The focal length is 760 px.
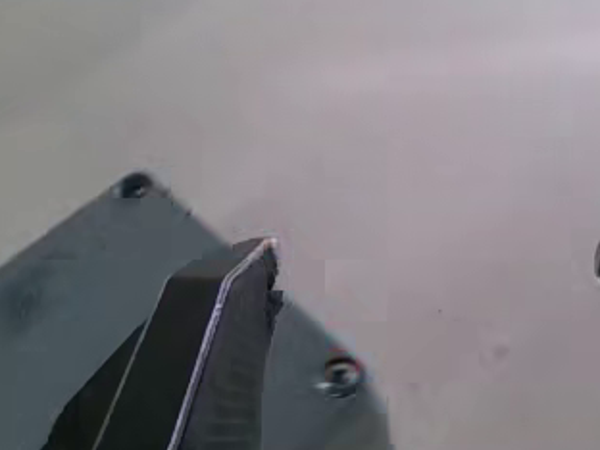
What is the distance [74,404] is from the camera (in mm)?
68

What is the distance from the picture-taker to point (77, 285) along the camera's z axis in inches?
5.82

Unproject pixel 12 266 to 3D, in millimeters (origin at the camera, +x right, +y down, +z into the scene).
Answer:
(-56, 8, 154)

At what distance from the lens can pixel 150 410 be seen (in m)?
0.066

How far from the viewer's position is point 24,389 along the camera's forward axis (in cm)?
13.5

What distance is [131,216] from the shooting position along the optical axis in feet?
0.515

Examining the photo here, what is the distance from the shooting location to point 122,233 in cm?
15.4

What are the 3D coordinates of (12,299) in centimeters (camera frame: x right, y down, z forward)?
(-5.4, 1.4, 14.9)

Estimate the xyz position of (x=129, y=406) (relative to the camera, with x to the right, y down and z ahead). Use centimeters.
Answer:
(-1.4, 1.6, 6.6)

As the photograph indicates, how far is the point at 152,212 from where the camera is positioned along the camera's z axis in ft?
0.513

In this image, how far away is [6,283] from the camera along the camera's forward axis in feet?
0.498

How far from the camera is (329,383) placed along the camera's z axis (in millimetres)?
116
